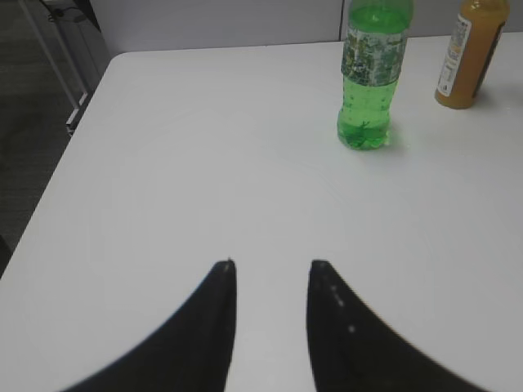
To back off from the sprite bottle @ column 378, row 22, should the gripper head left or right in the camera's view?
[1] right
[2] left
2
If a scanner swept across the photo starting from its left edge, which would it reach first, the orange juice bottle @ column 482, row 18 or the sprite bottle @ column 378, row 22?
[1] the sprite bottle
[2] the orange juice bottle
1
